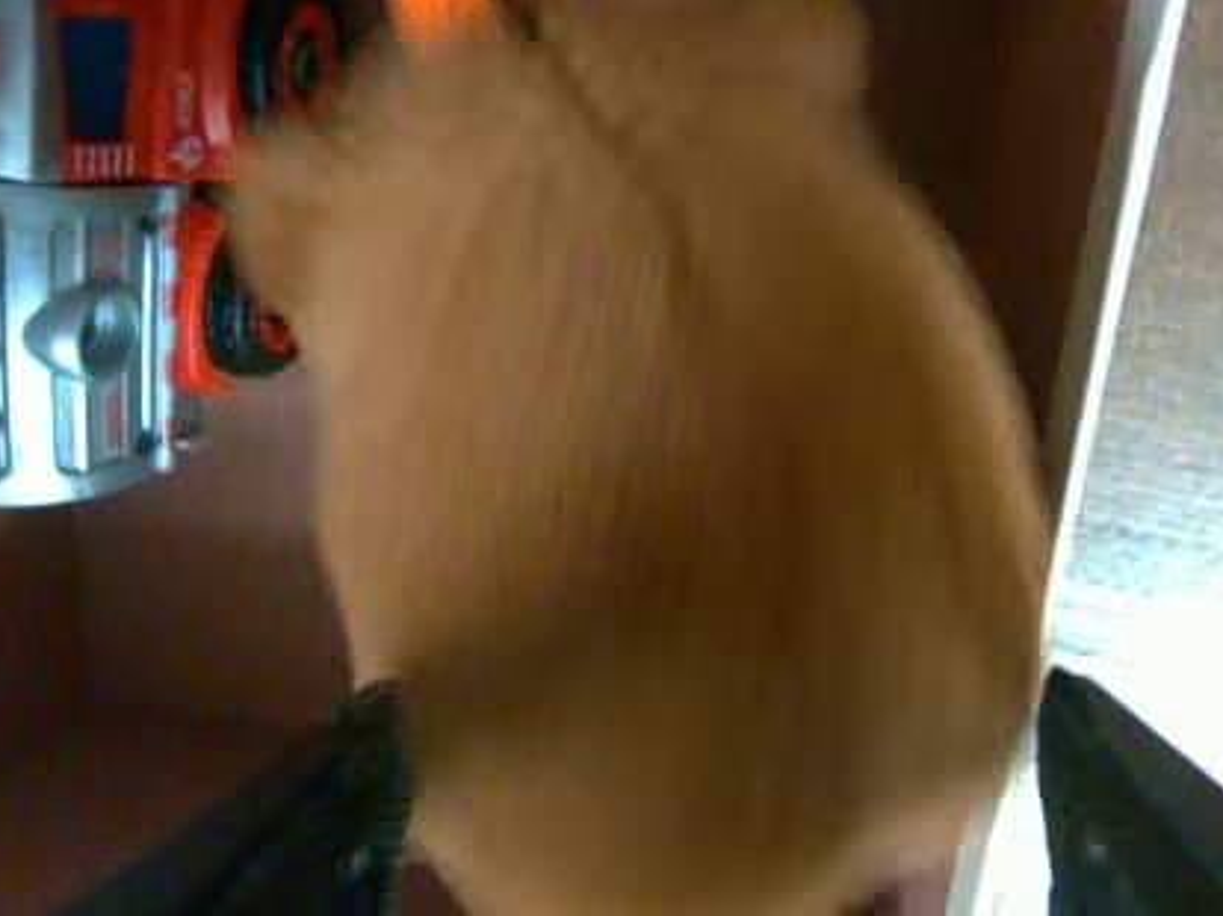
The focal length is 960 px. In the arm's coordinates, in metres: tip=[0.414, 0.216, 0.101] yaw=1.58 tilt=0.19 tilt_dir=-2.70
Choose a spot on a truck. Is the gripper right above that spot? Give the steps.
Truck: at (31, 205)
Spot straight below the gripper: (698, 732)
Offset right in the image ≈ -0.097 m
Offset up in the image ≈ 0.048 m
Image right, in the arm's axes = (cos(yaw), sin(yaw)) = (cos(1.58), sin(1.58)) = (-0.009, 1.000)
Image up, in the arm's axes = (-sin(yaw), cos(yaw)) = (-1.000, -0.009)
Move = offset right × image right + offset up × image up = -0.097 × (-0.009, 1.000) + 0.048 × (-1.000, -0.009) = (-0.047, -0.097) m
New position = tip + move = (0.414, 0.216) + (-0.047, -0.097) = (0.367, 0.119) m
Length of the move = √((-0.047)² + (-0.097)²) = 0.108 m
Lined up (within 0.02 m)? 0.108 ≥ 0.02, so no
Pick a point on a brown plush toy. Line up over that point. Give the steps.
Brown plush toy: at (677, 415)
Spot straight below the gripper: (698, 732)
Offset right in the image ≈ -0.004 m
Offset up in the image ≈ 0.029 m
Image right, in the arm's axes = (cos(yaw), sin(yaw)) = (cos(1.58), sin(1.58)) = (-0.009, 1.000)
Image up, in the arm's axes = (-sin(yaw), cos(yaw)) = (-1.000, -0.009)
Move = offset right × image right + offset up × image up = -0.004 × (-0.009, 1.000) + 0.029 × (-1.000, -0.009) = (-0.029, -0.004) m
New position = tip + move = (0.414, 0.216) + (-0.029, -0.004) = (0.385, 0.212) m
Length of the move = √((-0.029)² + (-0.004)²) = 0.029 m
Lined up before moving (within 0.02 m)? 0.029 ≥ 0.02, so no
